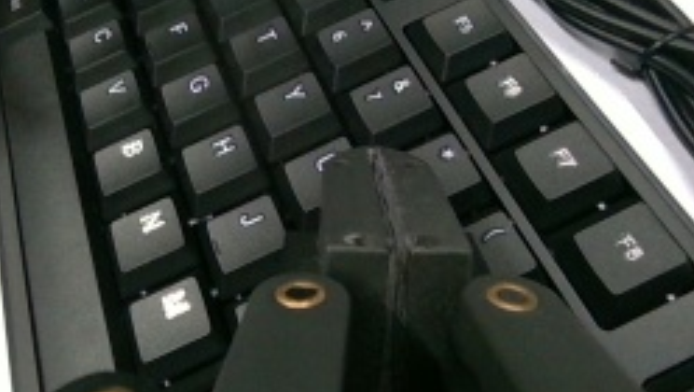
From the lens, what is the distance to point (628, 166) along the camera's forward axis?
0.115 meters

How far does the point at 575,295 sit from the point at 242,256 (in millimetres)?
61

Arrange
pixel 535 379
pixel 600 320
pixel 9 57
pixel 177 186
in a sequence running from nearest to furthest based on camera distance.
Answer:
1. pixel 535 379
2. pixel 600 320
3. pixel 177 186
4. pixel 9 57

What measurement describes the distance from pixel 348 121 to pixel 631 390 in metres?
0.087

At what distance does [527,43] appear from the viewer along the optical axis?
0.430ft

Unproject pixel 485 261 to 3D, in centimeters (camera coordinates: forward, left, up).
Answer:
(10.9, -2.4, -1.1)

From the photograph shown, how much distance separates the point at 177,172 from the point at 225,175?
0.014 metres

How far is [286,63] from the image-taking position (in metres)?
0.137

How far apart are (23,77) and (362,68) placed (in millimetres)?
89

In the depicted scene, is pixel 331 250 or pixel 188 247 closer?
pixel 331 250

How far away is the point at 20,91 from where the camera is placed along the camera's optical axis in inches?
5.86

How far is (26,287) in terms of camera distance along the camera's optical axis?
12.8 cm

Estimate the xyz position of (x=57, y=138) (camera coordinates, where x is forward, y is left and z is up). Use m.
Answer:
(0.140, 0.069, 0.014)

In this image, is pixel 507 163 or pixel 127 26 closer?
pixel 507 163

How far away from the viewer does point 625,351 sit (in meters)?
0.104

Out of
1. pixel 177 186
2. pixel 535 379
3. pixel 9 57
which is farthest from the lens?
pixel 9 57

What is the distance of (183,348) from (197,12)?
86 millimetres

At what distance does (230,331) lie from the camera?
115mm

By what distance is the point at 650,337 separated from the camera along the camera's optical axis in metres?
0.104

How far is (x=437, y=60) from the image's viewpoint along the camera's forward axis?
13.3 centimetres

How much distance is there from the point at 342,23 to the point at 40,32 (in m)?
0.084

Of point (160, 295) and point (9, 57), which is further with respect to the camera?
point (9, 57)

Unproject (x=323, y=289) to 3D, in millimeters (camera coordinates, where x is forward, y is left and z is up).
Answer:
(68, 3, -10)
